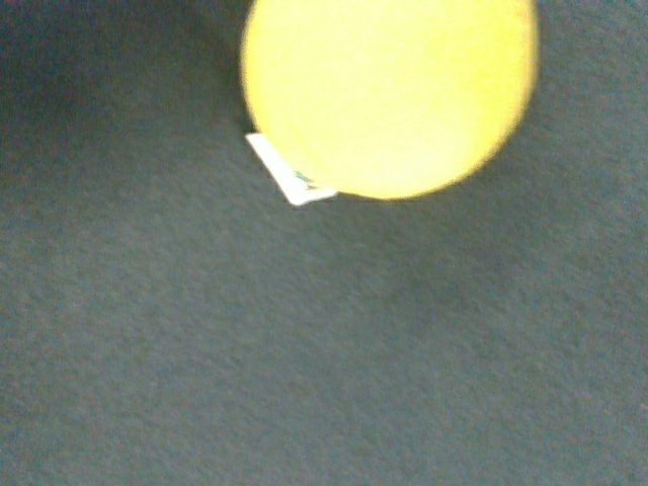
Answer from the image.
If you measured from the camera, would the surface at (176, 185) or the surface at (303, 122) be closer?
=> The surface at (303, 122)
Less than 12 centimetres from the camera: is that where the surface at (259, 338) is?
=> No
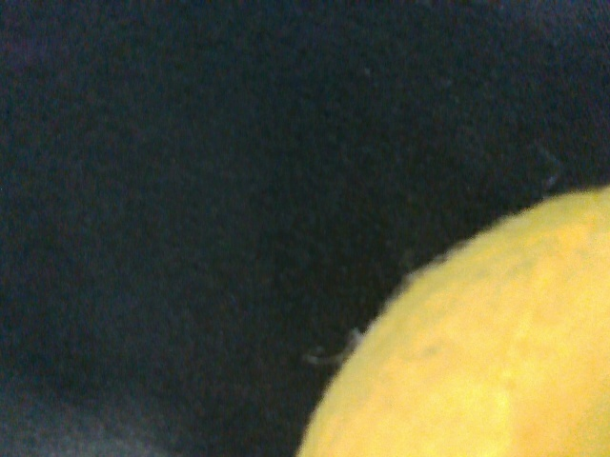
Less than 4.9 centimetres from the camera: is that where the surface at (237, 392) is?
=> No
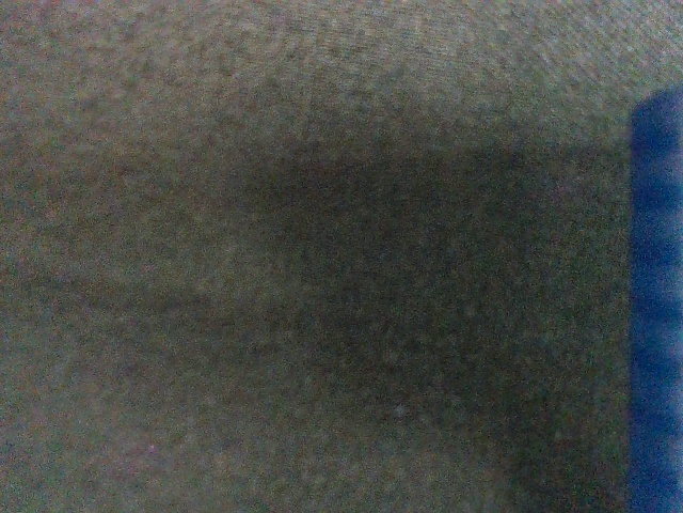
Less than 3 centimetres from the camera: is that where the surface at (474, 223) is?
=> No
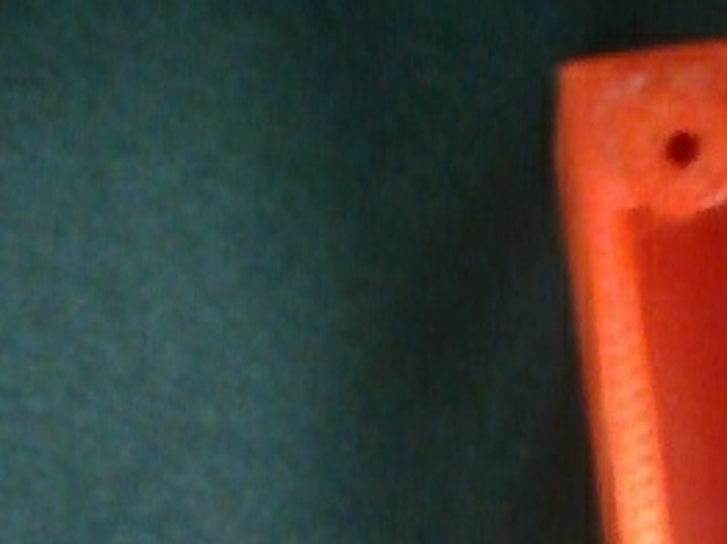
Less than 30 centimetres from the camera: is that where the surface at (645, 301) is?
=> Yes
